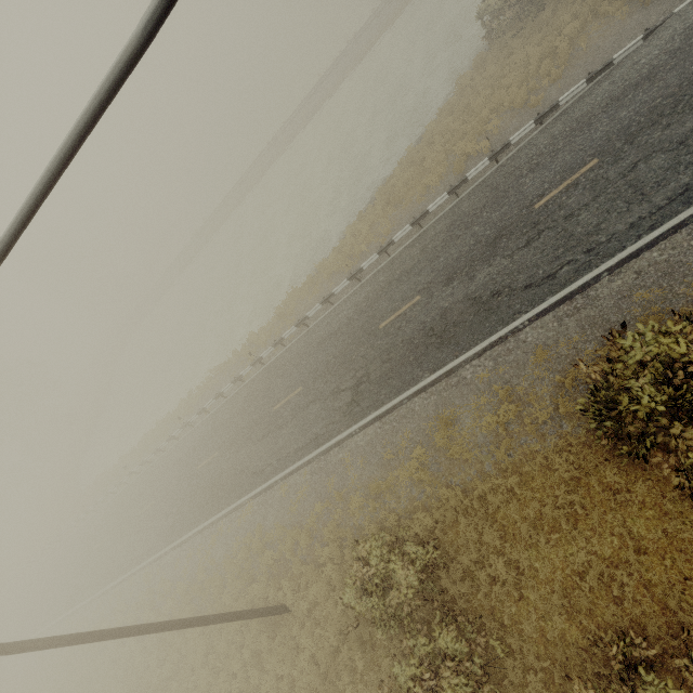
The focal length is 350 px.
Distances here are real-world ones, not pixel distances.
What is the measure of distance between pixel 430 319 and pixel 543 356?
4.43 m

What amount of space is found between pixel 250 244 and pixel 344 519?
1171 inches

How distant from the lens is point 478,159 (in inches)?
635

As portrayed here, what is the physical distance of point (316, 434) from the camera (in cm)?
1548

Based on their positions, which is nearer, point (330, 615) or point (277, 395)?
point (330, 615)

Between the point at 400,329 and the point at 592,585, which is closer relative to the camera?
the point at 592,585

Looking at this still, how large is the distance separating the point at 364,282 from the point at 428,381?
7252mm

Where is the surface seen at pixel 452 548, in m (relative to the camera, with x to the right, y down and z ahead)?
(3.02, 5.78, 9.92)

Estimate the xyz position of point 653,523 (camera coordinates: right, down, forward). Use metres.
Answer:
(6.74, 3.89, 7.61)

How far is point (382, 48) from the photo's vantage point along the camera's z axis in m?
32.3

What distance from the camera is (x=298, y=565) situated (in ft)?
43.8

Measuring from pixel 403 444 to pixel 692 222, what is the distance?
34.1 feet

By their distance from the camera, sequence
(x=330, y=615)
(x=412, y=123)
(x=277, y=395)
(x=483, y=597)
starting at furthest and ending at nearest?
(x=412, y=123), (x=277, y=395), (x=330, y=615), (x=483, y=597)

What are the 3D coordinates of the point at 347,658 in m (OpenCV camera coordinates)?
(0.02, 9.54, 10.58)

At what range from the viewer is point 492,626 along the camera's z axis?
27.5ft

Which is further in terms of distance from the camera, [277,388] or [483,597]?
[277,388]

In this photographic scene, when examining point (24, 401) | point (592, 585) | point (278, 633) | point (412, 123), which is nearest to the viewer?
point (592, 585)

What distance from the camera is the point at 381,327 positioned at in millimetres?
15391
